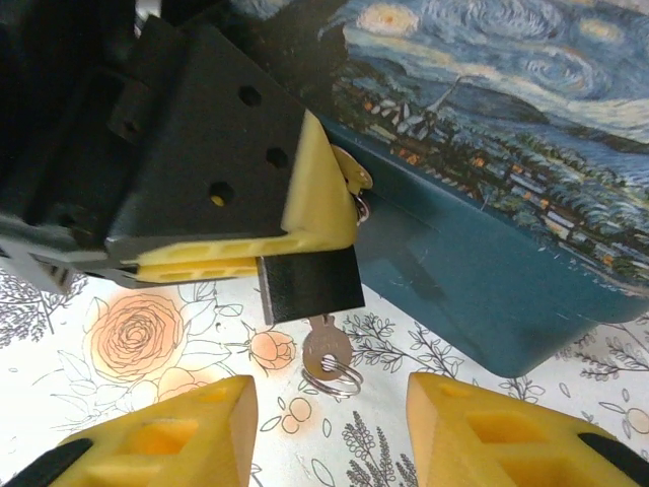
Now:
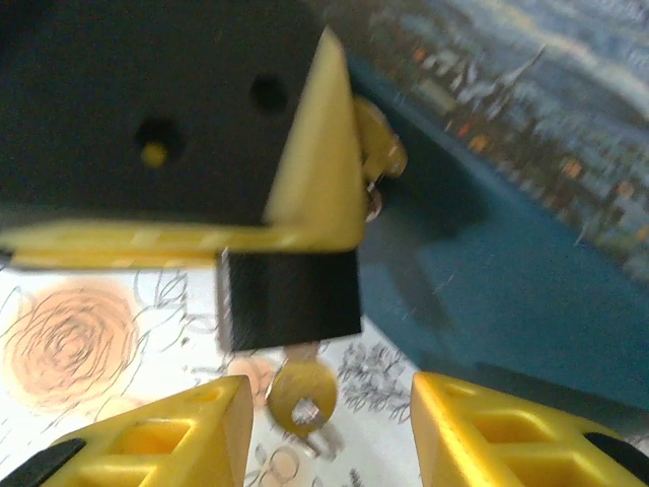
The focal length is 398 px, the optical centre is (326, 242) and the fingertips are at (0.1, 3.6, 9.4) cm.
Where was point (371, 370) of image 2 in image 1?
[366, 334]
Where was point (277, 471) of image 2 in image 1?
[294, 415]
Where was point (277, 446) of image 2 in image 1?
[293, 397]
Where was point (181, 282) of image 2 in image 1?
[210, 283]
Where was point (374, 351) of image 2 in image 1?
[367, 320]
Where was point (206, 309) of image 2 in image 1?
[231, 301]
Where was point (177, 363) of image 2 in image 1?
[214, 341]
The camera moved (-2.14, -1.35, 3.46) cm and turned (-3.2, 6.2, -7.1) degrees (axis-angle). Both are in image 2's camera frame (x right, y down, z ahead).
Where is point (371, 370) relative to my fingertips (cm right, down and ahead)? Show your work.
Same point in image 1: (366, 334)
Lens distortion: small
With the camera's turn undone = (366, 334) rotated by (3.2, -6.2, 7.1) degrees = (313, 312)
Disparity in x = 313 − 371 = -58 px
Pixels from centre = 313 − 326 = -13 px
Depth = (focal length × move right − pixels from centre × move ahead) / disparity = (398 × (-2.14) − (-13) × 3.46) / (-58) = (-851.72 − (-44.98)) / (-58) = -806.74 / (-58) = 13.9 cm
Right of the camera = (x − centre x) × depth / focal length = (371 − 326) × 13.9 / 398 = 1.6 cm
Down from the camera = (y − centre y) × depth / focal length = (370 − 242) × 13.9 / 398 = 4.5 cm
Offset = (right, down, depth) − fingertips = (1.6, 4.5, 13.9) − (0.1, 3.6, 9.4) = (1.5, 0.9, 4.5) cm
Between the fingers? no
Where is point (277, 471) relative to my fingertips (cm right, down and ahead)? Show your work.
Same point in image 1: (294, 415)
Lens distortion: small
With the camera's turn undone = (294, 415) rotated by (3.2, -6.2, 7.1) degrees = (232, 384)
Disparity in y = 384 − 471 = -87 px
Pixels from centre = 384 − 242 = 142 px
Depth = (focal length × move down − pixels from centre × move ahead) / disparity = (398 × (-1.35) − 142 × 3.46) / (-87) = (-537.3 − 491.32) / (-87) = -1028.62 / (-87) = 11.8 cm
Right of the camera = (x − centre x) × depth / focal length = (277 − 326) × 11.8 / 398 = -1.5 cm
Down from the camera = (y − centre y) × depth / focal length = (471 − 242) × 11.8 / 398 = 6.8 cm
Offset = (right, down, depth) − fingertips = (-1.5, 6.8, 11.8) − (0.1, 3.6, 9.4) = (-1.6, 3.2, 2.4) cm
Between the fingers? no
